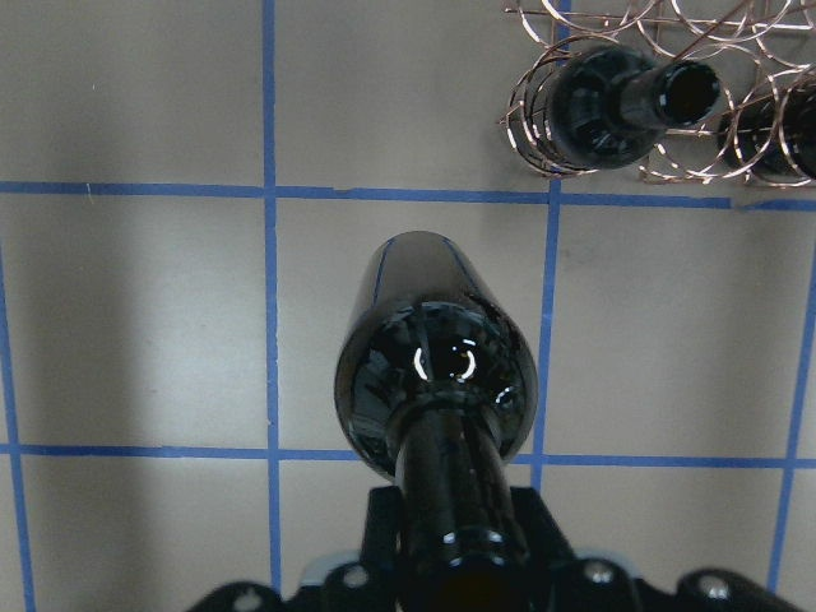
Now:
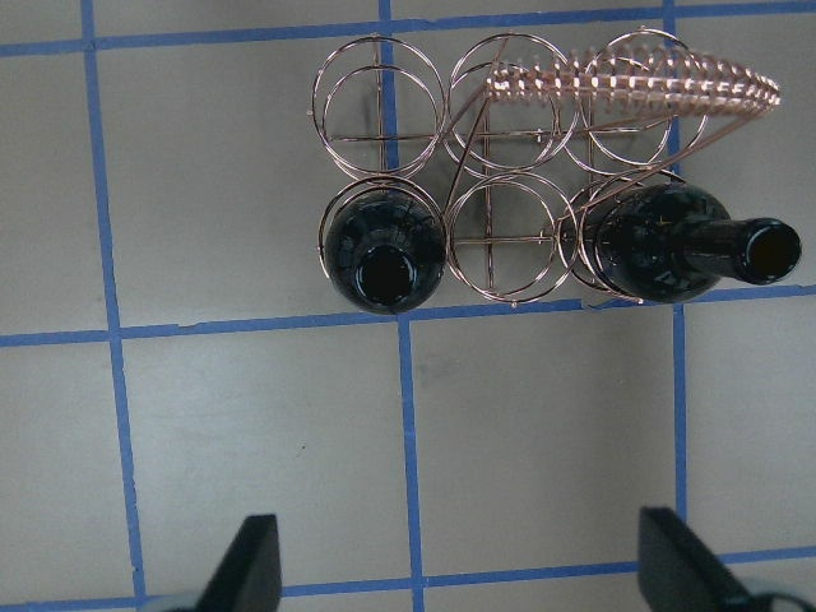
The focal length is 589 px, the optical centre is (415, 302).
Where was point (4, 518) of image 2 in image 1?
[148, 364]
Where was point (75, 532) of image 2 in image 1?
[216, 383]
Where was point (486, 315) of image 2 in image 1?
[635, 206]
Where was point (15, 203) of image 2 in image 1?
[182, 49]
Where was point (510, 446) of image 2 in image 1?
[642, 337]
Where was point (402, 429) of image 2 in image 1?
[540, 310]
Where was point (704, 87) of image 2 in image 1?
out of view
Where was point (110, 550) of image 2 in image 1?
[247, 403]
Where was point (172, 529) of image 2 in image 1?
[309, 388]
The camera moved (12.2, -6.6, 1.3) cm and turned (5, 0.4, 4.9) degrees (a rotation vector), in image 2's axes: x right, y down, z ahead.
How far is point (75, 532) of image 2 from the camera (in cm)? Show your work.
Same point in image 1: (216, 383)
Lens distortion: small
With the camera's turn undone = (216, 383) rotated by (-5, -0.4, -4.9) degrees = (218, 454)
Shift in x = 218 - 75 = 143 px
Pixels from centre = 218 - 415 = -197 px
Depth = (focal length * move right - pixels from centre * move ahead) / shift = (589 * 12.2 - (-197) * 1.3) / 143 = (7185.8 - (-256.1)) / 143 = 7441.9 / 143 = 52.0 cm
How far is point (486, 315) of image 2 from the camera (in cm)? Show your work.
Same point in image 1: (635, 206)
Lens distortion: small
With the camera's turn undone = (635, 206) rotated by (-5, -0.4, -4.9) degrees = (621, 240)
Shift in x = 621 - 486 = 135 px
Pixels from centre = 621 - 415 = 206 px
Depth = (focal length * move right - pixels from centre * move ahead) / shift = (589 * 12.2 - 206 * 1.3) / 135 = (7185.8 - 267.8) / 135 = 6918 / 135 = 51.2 cm
